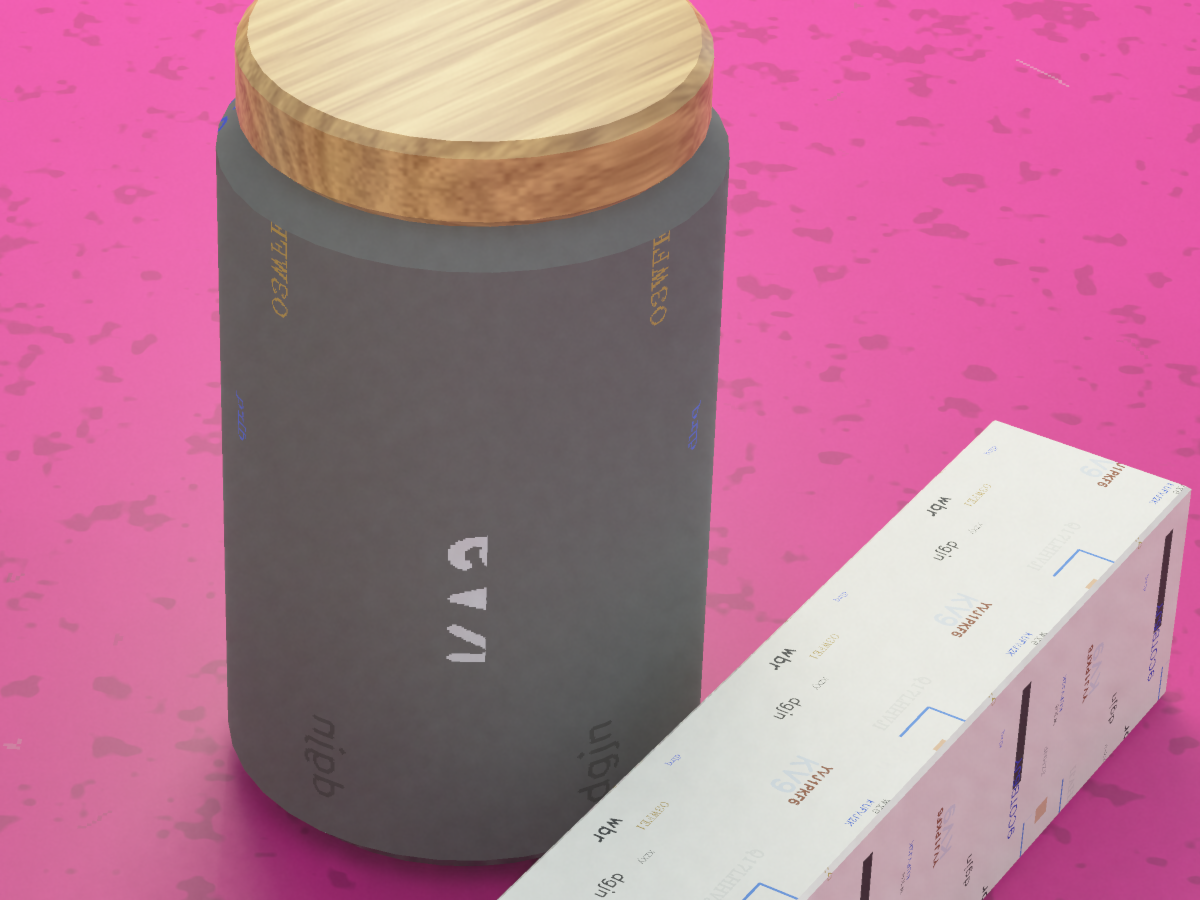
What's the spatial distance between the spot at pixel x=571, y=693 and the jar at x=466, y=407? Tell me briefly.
Roughly 6.1 centimetres in a straight line.
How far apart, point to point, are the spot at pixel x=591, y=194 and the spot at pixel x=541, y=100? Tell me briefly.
Roughly 1.7 centimetres in a straight line.
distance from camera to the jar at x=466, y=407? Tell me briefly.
Roughly 66.7 centimetres from the viewpoint.
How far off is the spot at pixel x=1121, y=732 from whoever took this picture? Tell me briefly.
That's 75.7 centimetres.
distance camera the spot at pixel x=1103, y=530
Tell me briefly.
I'd estimate 73.4 centimetres.
